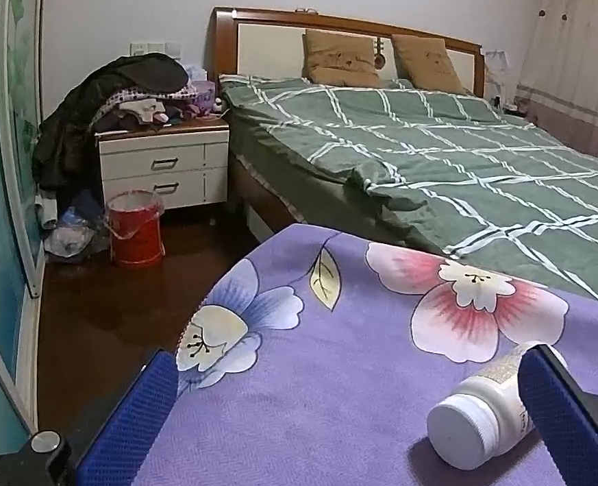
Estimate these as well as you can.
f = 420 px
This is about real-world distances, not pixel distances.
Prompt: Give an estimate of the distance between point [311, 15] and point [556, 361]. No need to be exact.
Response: around 234 centimeters

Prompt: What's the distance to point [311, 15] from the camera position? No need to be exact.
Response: around 206 centimeters

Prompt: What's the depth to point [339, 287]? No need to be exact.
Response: around 33 centimeters

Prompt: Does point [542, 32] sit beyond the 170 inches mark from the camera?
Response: no

